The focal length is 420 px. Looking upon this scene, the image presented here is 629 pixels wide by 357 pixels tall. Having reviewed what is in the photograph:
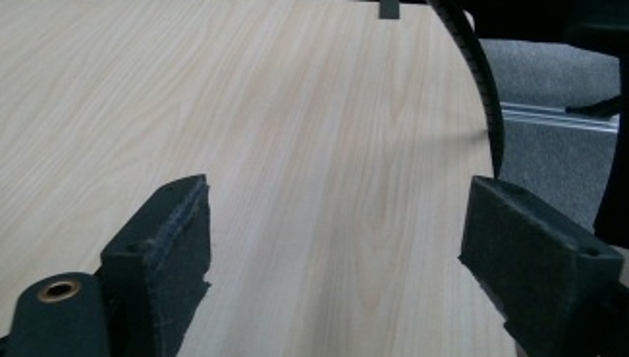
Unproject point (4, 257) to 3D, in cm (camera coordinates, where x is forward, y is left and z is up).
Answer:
(23.6, 18.0, -4.6)

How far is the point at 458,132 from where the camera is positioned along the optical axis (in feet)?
1.004

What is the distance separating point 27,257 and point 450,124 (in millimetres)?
290

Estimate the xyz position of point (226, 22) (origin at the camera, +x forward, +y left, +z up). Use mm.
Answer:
(434, 92, 163)

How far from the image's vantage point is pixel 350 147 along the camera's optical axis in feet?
0.973

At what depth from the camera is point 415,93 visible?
34.0 cm

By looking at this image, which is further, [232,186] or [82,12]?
[82,12]

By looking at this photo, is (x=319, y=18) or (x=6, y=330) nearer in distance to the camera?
(x=6, y=330)

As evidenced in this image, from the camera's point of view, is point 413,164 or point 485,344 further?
point 413,164

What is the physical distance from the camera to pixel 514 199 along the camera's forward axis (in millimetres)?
90

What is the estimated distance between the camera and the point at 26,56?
394 mm

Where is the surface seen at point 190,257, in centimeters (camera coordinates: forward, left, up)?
(8.7, 2.6, -1.7)

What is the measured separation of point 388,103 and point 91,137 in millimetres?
229

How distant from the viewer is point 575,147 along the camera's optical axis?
1220 millimetres

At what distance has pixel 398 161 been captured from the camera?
0.286 m

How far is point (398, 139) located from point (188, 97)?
0.569 feet

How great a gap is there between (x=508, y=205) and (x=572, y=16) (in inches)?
13.17

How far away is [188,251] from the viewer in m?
0.085

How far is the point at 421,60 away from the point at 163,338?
1.149 ft

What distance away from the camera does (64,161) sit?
11.47 inches

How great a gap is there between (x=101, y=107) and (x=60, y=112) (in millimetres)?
32

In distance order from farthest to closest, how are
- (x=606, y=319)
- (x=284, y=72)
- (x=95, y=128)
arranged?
(x=284, y=72)
(x=95, y=128)
(x=606, y=319)

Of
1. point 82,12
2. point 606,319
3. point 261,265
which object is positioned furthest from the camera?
point 82,12
